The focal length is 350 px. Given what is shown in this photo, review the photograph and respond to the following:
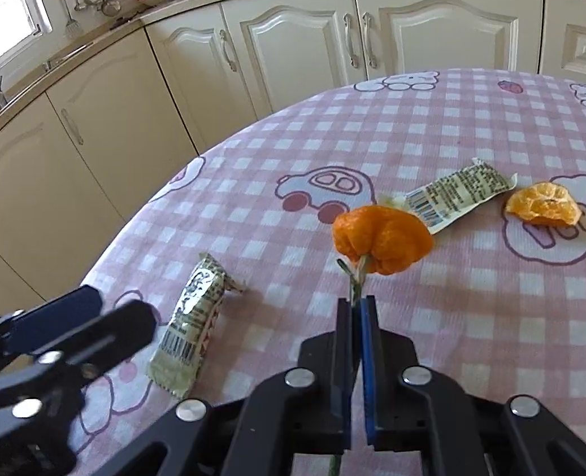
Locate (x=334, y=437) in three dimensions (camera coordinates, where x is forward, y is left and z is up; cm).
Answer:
(6.7, -0.7, -4.4)

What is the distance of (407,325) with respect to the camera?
14.0 cm

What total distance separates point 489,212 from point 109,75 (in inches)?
47.27

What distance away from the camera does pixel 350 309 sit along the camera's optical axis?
0.372 ft

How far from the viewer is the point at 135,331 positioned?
0.12 meters

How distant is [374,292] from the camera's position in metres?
0.16

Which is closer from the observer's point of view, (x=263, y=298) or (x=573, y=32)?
(x=263, y=298)

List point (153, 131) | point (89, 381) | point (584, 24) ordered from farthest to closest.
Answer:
point (153, 131) → point (584, 24) → point (89, 381)

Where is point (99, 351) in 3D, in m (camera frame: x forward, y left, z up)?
(0.100, 0.066, -0.038)

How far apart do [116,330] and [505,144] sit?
24.0 cm

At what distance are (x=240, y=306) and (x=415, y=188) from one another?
0.12 m

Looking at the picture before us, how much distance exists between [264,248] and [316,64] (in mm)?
762

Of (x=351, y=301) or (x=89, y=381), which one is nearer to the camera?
(x=89, y=381)

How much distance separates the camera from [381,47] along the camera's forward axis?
68.4cm

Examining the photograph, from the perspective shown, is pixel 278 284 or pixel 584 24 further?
pixel 584 24

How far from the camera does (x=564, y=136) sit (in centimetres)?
18.3

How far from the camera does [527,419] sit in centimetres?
5.5

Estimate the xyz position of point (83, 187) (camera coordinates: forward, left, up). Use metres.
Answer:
(1.008, 0.711, 0.154)

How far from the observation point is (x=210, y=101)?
1130 mm

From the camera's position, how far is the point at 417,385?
73 millimetres

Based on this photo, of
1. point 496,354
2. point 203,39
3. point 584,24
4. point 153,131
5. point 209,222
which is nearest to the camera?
point 496,354

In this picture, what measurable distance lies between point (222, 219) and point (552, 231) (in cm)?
19.3

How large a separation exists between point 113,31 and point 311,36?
0.71 metres
